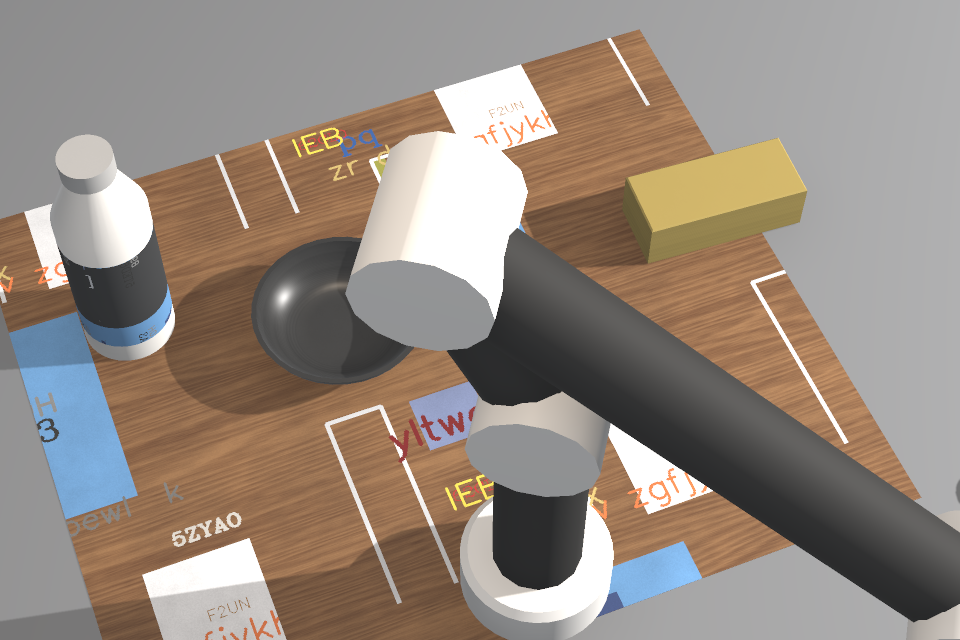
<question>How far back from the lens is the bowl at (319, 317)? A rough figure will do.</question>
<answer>about 109 centimetres</answer>
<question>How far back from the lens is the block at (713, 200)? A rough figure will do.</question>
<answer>about 110 centimetres</answer>
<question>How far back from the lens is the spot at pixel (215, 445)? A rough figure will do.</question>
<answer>about 104 centimetres</answer>
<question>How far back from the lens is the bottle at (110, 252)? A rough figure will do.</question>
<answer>about 99 centimetres</answer>
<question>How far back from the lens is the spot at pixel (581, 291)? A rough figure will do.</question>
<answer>about 77 centimetres</answer>
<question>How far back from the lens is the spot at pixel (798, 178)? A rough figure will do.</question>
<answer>about 111 centimetres</answer>
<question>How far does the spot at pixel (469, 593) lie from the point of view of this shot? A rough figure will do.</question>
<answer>about 97 centimetres</answer>
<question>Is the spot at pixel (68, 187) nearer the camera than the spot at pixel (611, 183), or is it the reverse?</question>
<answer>the spot at pixel (68, 187)</answer>
